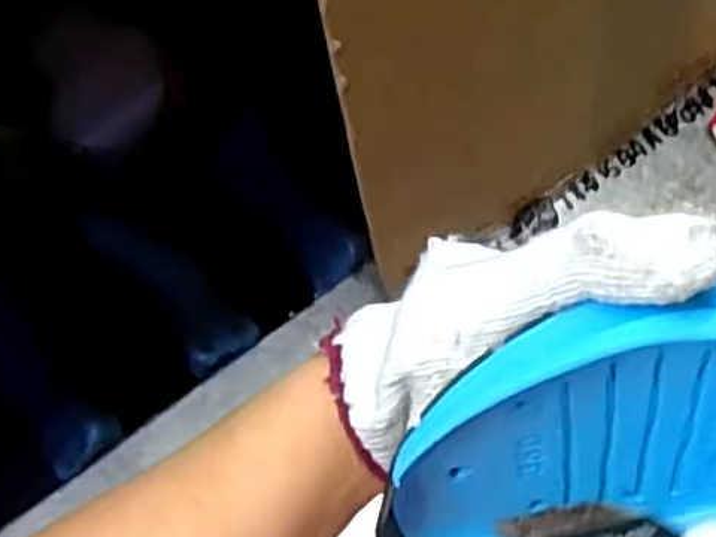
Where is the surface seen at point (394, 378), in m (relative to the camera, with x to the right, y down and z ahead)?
(0.011, 0.032, 0.263)

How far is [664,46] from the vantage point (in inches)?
20.65

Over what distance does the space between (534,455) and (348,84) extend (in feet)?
0.578

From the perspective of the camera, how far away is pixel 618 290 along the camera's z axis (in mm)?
235

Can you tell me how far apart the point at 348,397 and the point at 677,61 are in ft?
1.240

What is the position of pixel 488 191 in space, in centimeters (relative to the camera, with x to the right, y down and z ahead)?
(7.5, -4.3, 51.2)

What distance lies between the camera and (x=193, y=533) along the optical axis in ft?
0.904

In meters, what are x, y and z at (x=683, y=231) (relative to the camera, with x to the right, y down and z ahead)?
(0.085, -0.010, 0.226)

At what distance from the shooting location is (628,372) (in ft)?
0.829

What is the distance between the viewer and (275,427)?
28.8 centimetres

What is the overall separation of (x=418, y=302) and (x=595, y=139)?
329 millimetres

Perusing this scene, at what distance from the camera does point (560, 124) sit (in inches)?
19.65

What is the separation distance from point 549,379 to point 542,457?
1.41 inches

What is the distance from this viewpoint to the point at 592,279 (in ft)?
0.779

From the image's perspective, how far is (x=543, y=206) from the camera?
56.6 centimetres

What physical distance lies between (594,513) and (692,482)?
3.4 cm

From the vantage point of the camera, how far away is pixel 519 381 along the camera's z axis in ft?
0.818
